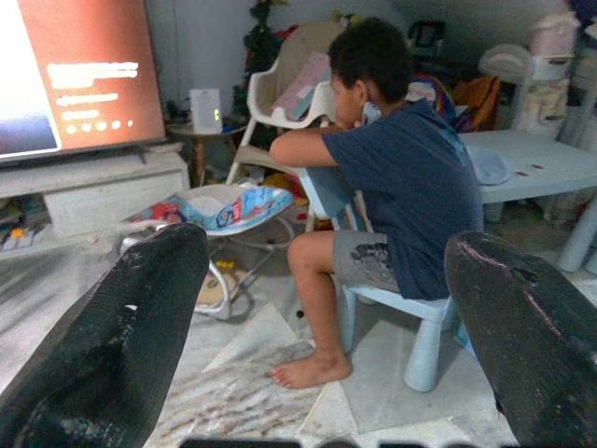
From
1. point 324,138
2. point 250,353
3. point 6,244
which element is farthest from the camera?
point 6,244

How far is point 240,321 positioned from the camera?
122.1 centimetres

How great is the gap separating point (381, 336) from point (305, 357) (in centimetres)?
26.8

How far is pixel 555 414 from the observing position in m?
0.065

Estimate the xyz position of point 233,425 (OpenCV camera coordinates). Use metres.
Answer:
(-0.168, 0.495, 0.934)

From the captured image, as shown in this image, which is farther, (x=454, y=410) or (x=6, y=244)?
(x=6, y=244)

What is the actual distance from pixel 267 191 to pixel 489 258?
4.102ft

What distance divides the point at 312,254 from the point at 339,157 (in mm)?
250

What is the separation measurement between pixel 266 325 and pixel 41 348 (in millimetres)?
1187

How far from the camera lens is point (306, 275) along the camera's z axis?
935mm

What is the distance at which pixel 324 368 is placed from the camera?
102.9cm

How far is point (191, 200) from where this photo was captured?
4.824 ft

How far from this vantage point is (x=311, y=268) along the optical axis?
3.041 ft

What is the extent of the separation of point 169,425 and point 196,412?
0.068 meters

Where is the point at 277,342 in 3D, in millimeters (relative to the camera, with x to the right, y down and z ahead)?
(-74, 358, 1156)

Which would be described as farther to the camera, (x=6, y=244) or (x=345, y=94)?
(x=6, y=244)

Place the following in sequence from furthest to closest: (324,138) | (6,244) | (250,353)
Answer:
(6,244), (250,353), (324,138)

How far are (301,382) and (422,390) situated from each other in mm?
325

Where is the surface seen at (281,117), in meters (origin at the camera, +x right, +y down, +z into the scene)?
(-0.079, -0.408, 1.452)

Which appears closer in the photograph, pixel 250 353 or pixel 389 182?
pixel 389 182

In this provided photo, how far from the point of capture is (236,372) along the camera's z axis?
1.060 meters

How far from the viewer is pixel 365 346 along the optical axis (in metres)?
1.149

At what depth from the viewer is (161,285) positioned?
73 mm
